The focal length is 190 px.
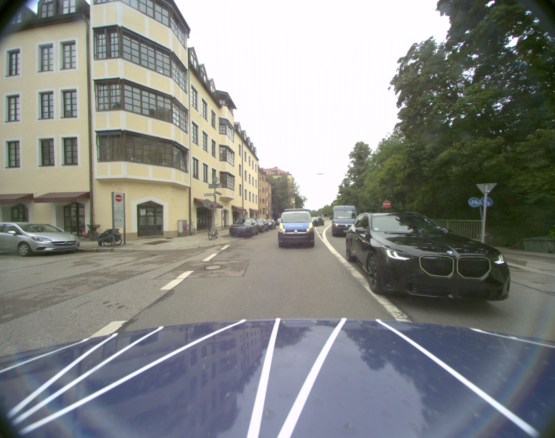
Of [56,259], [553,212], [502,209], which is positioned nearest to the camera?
[56,259]

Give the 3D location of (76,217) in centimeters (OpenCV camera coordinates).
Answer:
(-1388, -27, 1339)

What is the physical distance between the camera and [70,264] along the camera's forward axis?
23.9 ft

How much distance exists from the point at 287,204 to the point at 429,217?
41.3 m

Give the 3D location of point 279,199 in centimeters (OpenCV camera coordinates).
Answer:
(33, -711, 6283)

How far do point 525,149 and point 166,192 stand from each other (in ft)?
69.8

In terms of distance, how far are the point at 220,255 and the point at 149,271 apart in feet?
10.1

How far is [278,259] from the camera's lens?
8.12m

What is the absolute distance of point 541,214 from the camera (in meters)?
11.4

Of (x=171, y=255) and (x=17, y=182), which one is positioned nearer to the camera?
(x=171, y=255)

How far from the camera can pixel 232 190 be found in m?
24.8

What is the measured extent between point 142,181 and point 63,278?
873 cm

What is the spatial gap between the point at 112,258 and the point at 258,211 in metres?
32.3

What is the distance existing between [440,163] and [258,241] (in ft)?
42.0

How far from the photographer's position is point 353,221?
15.1 metres

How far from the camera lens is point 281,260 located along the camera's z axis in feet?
25.7

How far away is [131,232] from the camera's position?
12732 millimetres

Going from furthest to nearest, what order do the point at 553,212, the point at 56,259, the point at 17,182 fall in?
the point at 17,182
the point at 553,212
the point at 56,259

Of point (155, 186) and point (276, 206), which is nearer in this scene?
point (155, 186)

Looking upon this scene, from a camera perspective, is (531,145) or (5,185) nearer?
(531,145)

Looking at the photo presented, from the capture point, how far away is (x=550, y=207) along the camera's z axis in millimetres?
10416

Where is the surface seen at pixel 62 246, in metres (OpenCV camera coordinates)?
(-9.64, 1.12, 8.71)

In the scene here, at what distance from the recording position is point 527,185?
33.6 feet
